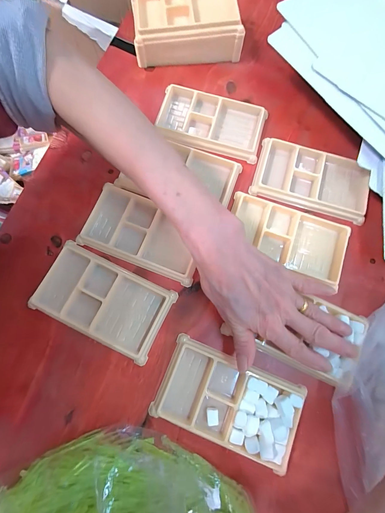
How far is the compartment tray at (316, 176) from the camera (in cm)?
27.9
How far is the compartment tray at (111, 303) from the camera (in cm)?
24.2
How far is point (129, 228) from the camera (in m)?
0.253
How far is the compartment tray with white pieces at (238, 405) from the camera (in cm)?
22.2
